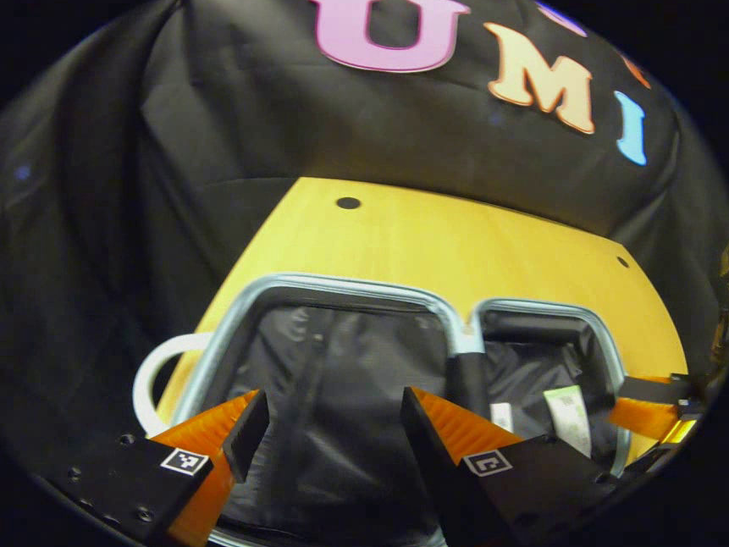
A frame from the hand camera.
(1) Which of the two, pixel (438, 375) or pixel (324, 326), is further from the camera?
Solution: pixel (324, 326)
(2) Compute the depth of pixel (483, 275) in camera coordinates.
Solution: 413 millimetres
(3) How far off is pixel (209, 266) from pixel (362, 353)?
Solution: 693 millimetres
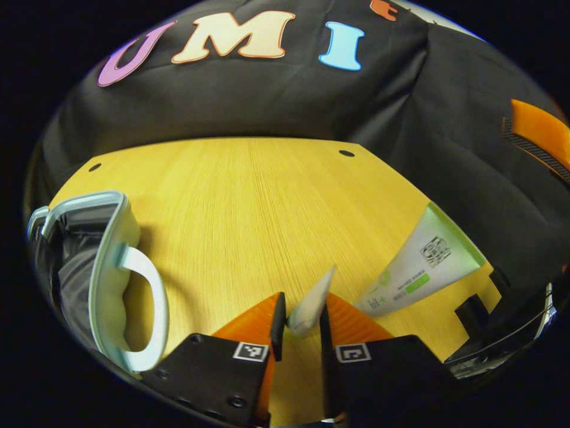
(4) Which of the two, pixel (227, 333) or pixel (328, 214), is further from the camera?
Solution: pixel (328, 214)
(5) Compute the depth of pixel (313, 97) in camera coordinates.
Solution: 499 millimetres
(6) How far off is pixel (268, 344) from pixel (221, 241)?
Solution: 175 millimetres
